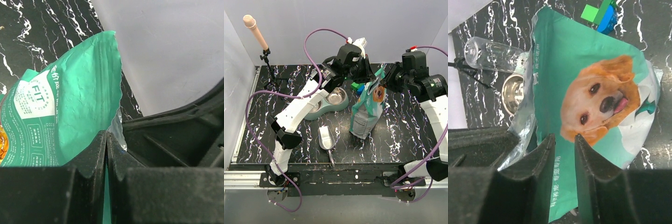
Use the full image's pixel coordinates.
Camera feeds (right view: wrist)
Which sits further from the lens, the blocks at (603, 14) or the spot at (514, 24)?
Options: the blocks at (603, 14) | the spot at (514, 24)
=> the spot at (514, 24)
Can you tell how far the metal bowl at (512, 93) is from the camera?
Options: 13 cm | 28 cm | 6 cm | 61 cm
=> 61 cm
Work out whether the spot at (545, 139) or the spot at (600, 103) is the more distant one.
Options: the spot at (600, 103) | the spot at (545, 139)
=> the spot at (600, 103)
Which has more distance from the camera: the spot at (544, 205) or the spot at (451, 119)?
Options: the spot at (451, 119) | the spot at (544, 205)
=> the spot at (451, 119)
